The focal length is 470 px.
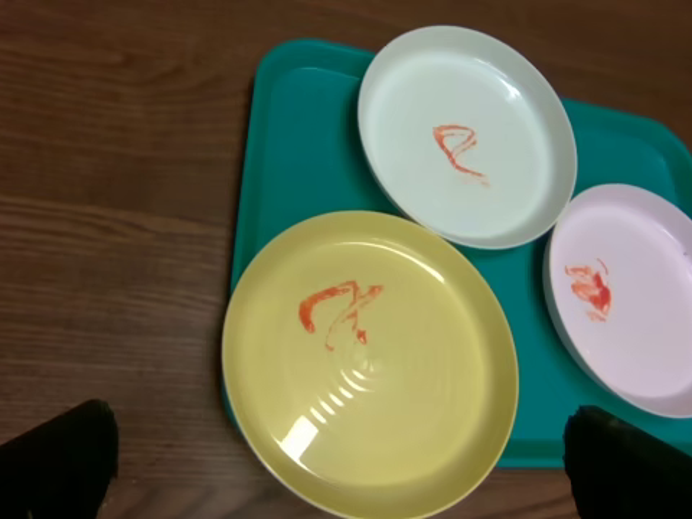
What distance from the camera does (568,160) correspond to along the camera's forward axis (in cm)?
37.8

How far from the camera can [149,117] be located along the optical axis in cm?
32.0

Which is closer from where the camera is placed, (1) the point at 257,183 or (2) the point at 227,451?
(2) the point at 227,451

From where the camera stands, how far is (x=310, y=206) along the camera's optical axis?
32.9cm

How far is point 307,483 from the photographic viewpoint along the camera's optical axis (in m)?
0.25

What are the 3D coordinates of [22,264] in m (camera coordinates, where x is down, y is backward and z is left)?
(0.003, -0.266, 0.187)

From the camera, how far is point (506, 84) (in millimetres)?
391

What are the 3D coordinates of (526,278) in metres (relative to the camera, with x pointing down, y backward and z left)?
(0.015, -0.360, -0.139)

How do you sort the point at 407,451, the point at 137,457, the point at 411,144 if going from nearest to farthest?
the point at 137,457, the point at 407,451, the point at 411,144

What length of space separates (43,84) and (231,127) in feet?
0.41

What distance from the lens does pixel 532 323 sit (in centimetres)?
34.8

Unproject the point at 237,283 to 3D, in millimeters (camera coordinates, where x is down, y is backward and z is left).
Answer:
(15, -285, 66)

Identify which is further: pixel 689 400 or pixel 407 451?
pixel 689 400

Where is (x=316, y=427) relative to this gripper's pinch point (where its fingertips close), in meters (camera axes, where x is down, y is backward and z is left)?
(0.063, -0.174, 0.015)

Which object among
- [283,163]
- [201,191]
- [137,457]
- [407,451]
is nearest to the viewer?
[137,457]

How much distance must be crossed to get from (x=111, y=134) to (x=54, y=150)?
3.6 cm

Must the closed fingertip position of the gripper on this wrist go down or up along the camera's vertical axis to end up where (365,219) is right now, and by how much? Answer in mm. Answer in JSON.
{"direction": "up", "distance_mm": 60}

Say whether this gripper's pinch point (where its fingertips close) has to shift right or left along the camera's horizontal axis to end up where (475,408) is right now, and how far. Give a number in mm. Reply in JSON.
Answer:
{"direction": "right", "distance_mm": 83}

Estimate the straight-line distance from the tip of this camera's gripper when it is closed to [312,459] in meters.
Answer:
0.18

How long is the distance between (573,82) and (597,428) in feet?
1.50

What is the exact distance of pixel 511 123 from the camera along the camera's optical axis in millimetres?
390

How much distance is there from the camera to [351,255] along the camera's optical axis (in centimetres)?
31.2

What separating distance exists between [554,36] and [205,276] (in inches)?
16.55

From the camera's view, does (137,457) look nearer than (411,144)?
Yes

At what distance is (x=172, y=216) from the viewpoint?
0.30 m

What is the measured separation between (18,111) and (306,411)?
0.26 meters

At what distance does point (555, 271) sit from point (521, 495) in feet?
0.54
